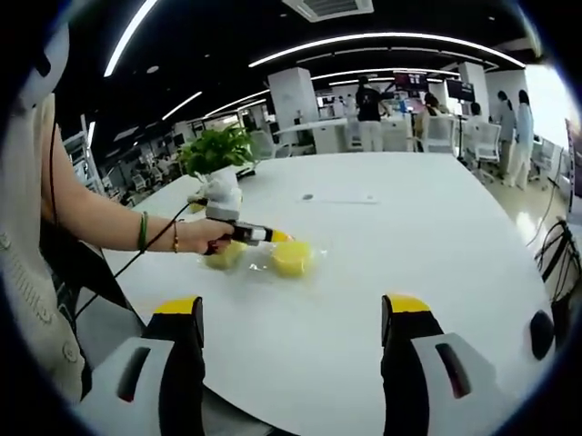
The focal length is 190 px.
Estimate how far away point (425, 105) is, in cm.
173.0
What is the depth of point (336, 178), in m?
0.761
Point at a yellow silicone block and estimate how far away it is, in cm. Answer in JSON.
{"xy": [292, 256], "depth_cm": 36.2}
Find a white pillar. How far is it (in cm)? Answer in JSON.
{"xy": [292, 85], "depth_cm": 472.6}
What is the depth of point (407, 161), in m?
0.787
